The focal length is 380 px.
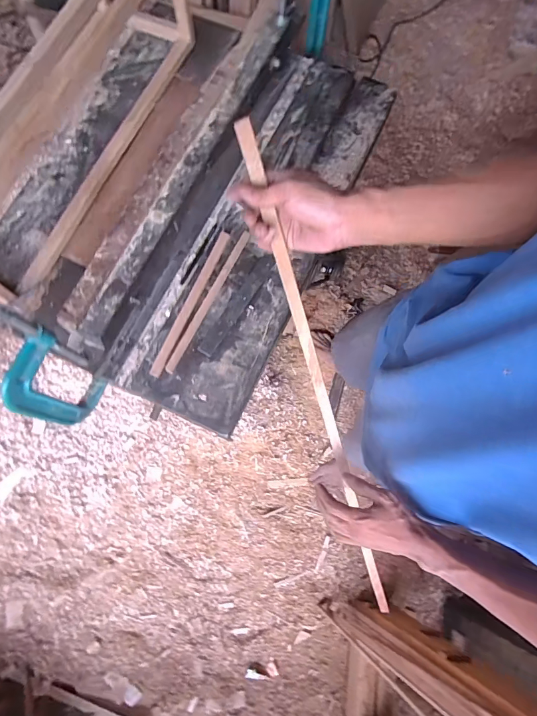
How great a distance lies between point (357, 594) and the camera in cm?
120.0

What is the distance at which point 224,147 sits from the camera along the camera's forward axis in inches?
29.57

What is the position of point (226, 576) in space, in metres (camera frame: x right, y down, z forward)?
(-0.138, 0.720, 1.197)

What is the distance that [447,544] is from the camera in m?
0.443

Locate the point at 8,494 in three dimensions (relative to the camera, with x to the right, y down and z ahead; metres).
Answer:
(-0.843, 0.447, 1.192)

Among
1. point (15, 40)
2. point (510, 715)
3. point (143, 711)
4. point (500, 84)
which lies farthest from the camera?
point (15, 40)

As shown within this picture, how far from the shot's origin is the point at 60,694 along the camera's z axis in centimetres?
108.4

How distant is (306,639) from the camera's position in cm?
119.2

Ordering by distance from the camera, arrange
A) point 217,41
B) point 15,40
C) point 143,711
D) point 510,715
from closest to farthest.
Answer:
point 510,715, point 217,41, point 143,711, point 15,40

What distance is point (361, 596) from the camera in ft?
3.901

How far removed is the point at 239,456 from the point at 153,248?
79.6 centimetres

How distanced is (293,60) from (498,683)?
4.221 ft

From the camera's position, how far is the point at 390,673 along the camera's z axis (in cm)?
89.7

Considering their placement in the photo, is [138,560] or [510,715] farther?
[138,560]

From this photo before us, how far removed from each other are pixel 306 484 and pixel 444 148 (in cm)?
143.7

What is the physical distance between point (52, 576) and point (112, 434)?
49.3 cm

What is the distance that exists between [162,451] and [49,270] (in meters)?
0.737

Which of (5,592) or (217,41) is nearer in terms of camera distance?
(217,41)

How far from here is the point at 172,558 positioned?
1197mm

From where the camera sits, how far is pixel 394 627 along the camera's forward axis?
970 millimetres

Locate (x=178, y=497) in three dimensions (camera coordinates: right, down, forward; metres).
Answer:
(-0.300, 0.470, 1.237)

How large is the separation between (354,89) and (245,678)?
1.607 metres

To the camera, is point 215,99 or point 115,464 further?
point 115,464
